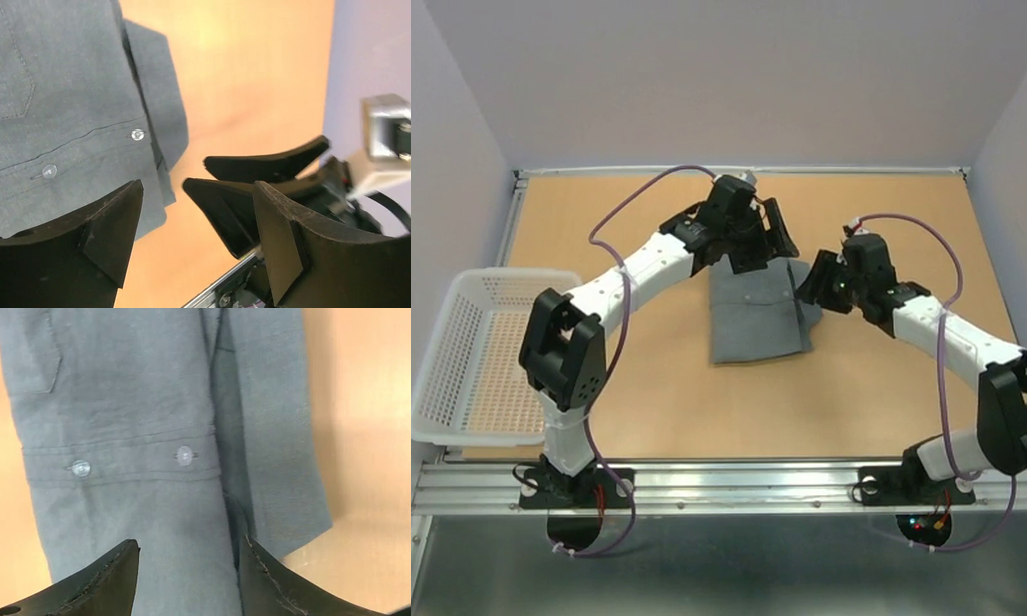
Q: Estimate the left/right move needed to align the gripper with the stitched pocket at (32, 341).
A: Left: 99 millimetres
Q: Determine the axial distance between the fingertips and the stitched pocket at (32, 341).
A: 133 millimetres
